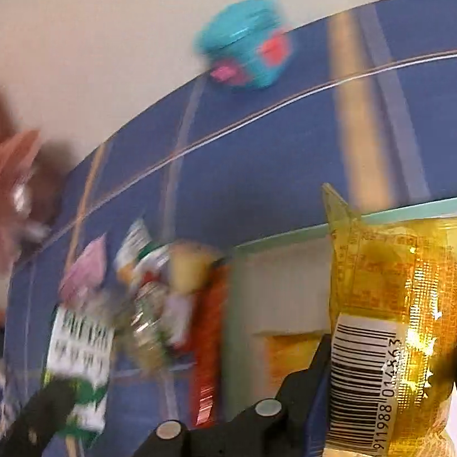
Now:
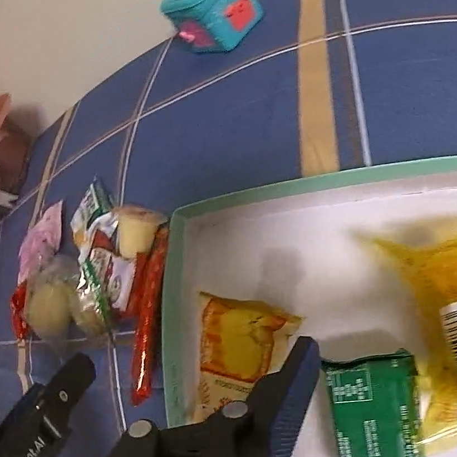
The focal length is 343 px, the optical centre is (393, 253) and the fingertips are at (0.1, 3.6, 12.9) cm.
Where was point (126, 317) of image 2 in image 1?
[182, 352]
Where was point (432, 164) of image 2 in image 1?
out of view
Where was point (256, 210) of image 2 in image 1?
[318, 246]
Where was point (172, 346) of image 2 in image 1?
[237, 381]
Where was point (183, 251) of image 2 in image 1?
[246, 287]
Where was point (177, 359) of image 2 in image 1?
[241, 392]
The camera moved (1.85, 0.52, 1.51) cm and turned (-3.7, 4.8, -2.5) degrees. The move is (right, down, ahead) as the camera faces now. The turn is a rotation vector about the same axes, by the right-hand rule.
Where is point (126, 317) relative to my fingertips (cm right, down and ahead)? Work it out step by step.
Match in image 1: (182, 352)
Lens distortion: too large to triangulate
Depth by eye ≈ 19.5 cm
Right of the camera ≈ -19.9 cm
Down from the camera ≈ 4.7 cm
From the fingertips = (right, down, depth) - fingertips = (-19.9, 4.7, 19.5) - (0.1, 3.6, 12.9) = (-20.0, 1.1, 6.6) cm
Would the fingertips close on that exact spot? no
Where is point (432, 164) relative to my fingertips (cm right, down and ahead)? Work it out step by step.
Match in image 1: out of view, so can't triangulate
Depth by eye ≈ 18.5 cm
Right of the camera ≈ 2.2 cm
Down from the camera ≈ -5.0 cm
From the fingertips = (right, down, depth) - fingertips = (2.2, -5.0, 18.5) - (0.1, 3.6, 12.9) = (2.1, -8.6, 5.6) cm
Would the fingertips close on that exact spot? no
